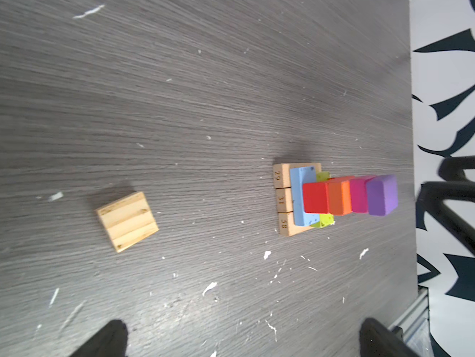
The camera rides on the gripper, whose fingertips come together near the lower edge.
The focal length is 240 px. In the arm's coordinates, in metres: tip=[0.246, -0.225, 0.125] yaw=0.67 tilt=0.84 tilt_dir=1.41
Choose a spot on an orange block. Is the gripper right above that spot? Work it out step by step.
Orange block: at (338, 185)
Spot straight below the gripper: (141, 276)
Offset right in the picture ≈ 0.154 m
Offset up in the picture ≈ 0.068 m
Picture right, in the arm's axes = (cos(yaw), sin(yaw)) = (cos(0.67), sin(0.67)) = (0.784, 0.621)
Picture up, in the arm's axes = (-sin(yaw), cos(yaw)) = (-0.621, 0.784)
Move = offset right × picture right + offset up × picture up = 0.154 × (0.784, 0.621) + 0.068 × (-0.621, 0.784) = (0.079, 0.149) m
Target = tip + move = (0.246, -0.225) + (0.079, 0.149) = (0.325, -0.076) m
Length of the move = √(0.079² + 0.149²) = 0.169 m
Lined up (within 0.02 m)? 0.169 ≥ 0.02, so no
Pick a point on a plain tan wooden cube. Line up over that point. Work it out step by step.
Plain tan wooden cube: at (127, 218)
Spot straight below the gripper: (141, 276)
Offset right in the picture ≈ -0.014 m
Offset up in the picture ≈ 0.042 m
Picture right, in the arm's axes = (cos(yaw), sin(yaw)) = (cos(0.67), sin(0.67)) = (0.784, 0.621)
Picture up, in the arm's axes = (-sin(yaw), cos(yaw)) = (-0.621, 0.784)
Move = offset right × picture right + offset up × picture up = -0.014 × (0.784, 0.621) + 0.042 × (-0.621, 0.784) = (-0.037, 0.024) m
Target = tip + move = (0.246, -0.225) + (-0.037, 0.024) = (0.209, -0.201) m
Length of the move = √((-0.037)² + 0.024²) = 0.044 m
Lined up before moving (within 0.02 m)? 0.044 ≥ 0.02, so no
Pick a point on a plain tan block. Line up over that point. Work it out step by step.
Plain tan block: at (290, 228)
Spot straight below the gripper: (141, 276)
Offset right in the picture ≈ 0.156 m
Offset up in the picture ≈ 0.027 m
Picture right, in the arm's axes = (cos(yaw), sin(yaw)) = (cos(0.67), sin(0.67)) = (0.784, 0.621)
Picture up, in the arm's axes = (-sin(yaw), cos(yaw)) = (-0.621, 0.784)
Move = offset right × picture right + offset up × picture up = 0.156 × (0.784, 0.621) + 0.027 × (-0.621, 0.784) = (0.106, 0.118) m
Target = tip + move = (0.246, -0.225) + (0.106, 0.118) = (0.352, -0.107) m
Length of the move = √(0.106² + 0.118²) = 0.159 m
Lined up before moving (within 0.02 m)? 0.159 ≥ 0.02, so no
